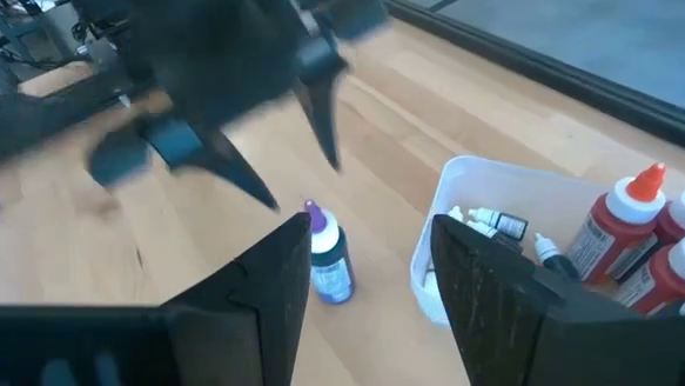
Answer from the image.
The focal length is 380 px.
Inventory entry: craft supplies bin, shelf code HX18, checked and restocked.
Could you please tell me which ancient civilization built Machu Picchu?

The Inca civilization

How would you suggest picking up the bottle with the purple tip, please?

Grip its body gently, keeping it upright.

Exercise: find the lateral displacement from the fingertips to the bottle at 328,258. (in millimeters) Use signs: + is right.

-16

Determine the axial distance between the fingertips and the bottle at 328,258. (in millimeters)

125

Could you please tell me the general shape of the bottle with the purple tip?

It is roughly cylindrical, narrowing to a pointed tip at the top.

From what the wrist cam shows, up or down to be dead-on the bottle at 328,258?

down

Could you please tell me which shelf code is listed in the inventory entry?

HX18

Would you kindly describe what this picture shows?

Dark gripper fingers are seen above a wooden table with a purple-tipped bottle standing on it, beside a white bin holding red bottles and some smaller ones.

